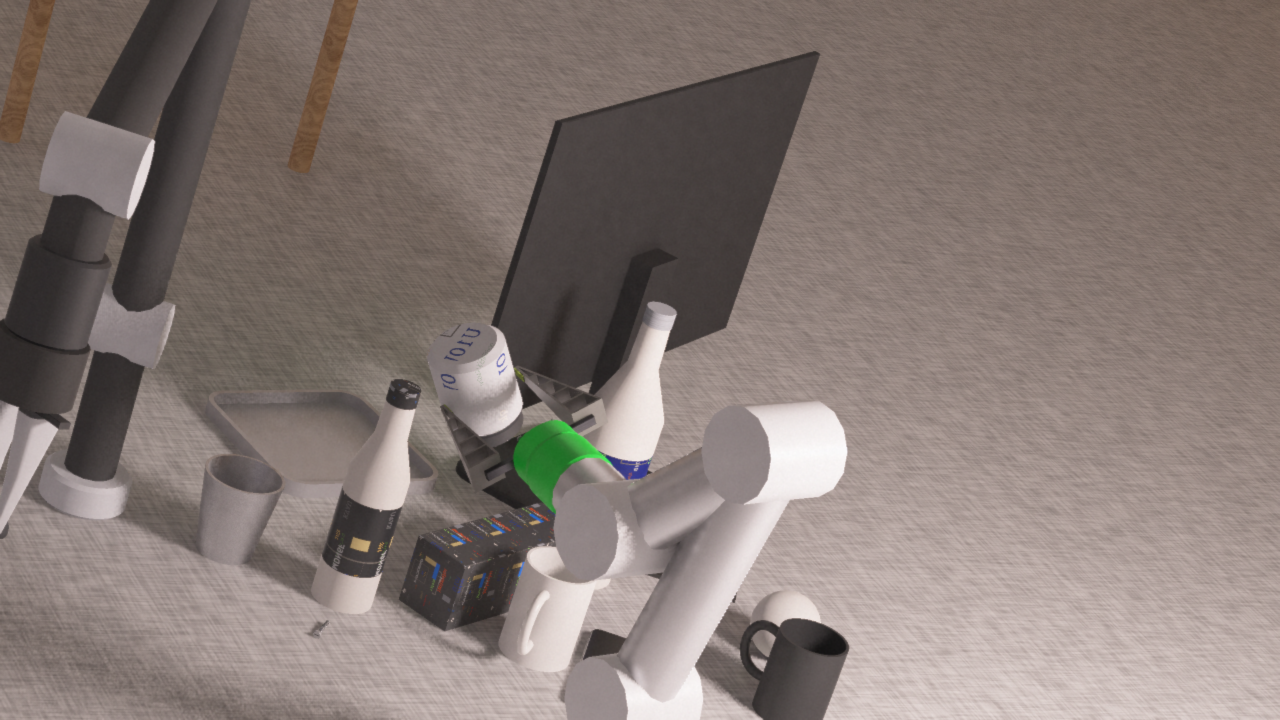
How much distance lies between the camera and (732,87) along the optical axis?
11.827 ft

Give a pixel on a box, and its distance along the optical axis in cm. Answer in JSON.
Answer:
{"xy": [474, 566], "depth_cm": 331.2}

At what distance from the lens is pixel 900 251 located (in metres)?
4.705

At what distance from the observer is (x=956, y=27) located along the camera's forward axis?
5797mm

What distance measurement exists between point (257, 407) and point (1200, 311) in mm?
1701

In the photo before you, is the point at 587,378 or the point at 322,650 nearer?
the point at 322,650

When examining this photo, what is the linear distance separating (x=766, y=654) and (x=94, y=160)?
1.086m

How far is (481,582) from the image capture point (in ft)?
10.944

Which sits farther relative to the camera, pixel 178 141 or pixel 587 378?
pixel 587 378

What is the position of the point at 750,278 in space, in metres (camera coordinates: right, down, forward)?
(0.141, -0.104, 4.439)

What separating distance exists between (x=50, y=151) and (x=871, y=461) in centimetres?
158.0

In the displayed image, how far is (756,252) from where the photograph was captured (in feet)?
14.867

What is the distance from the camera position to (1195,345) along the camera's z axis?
185.94 inches

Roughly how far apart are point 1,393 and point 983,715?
1228 mm

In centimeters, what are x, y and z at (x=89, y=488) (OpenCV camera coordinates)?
(-52.3, 12.2, 329.8)

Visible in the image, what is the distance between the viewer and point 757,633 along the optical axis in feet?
11.351

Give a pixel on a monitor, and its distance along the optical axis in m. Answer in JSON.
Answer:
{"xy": [642, 227], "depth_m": 3.571}

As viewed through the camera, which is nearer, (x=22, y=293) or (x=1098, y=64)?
(x=22, y=293)

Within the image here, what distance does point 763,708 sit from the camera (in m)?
3.362
